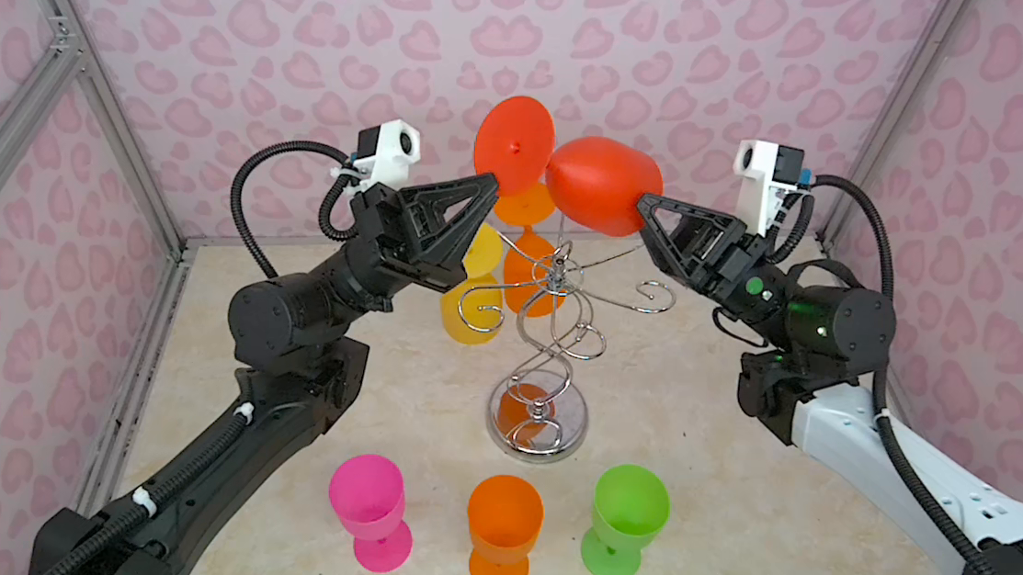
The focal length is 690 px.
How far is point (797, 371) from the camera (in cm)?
58.6
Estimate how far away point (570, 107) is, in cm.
106.6
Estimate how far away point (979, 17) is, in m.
0.908
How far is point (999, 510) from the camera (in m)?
0.463
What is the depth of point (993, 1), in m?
0.880
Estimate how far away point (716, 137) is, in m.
1.116
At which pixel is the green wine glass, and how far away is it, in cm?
(632, 508), 80.7 cm
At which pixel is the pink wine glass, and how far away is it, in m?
(367, 492), 0.792 m
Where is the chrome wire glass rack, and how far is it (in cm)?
(538, 414), 98.4 cm
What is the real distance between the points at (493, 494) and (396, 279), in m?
0.323
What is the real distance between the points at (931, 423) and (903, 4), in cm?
60.1
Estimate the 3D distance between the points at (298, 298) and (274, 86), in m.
0.634
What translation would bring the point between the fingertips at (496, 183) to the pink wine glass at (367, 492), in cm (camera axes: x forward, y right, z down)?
26.8, -13.8, 31.3
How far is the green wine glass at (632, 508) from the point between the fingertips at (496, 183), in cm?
47.0
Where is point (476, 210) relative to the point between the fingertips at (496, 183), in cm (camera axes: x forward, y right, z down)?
-0.4, -1.5, 2.2
